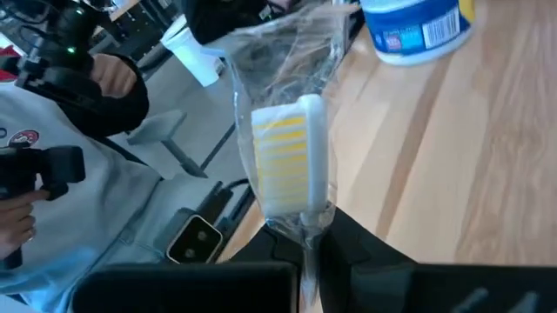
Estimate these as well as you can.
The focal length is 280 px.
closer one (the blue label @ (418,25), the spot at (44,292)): The blue label @ (418,25).
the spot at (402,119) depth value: 27.5cm.
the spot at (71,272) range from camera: 61.7cm.
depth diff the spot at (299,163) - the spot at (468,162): -14.2cm.
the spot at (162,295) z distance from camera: 3.5cm.
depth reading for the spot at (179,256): 24.3cm.
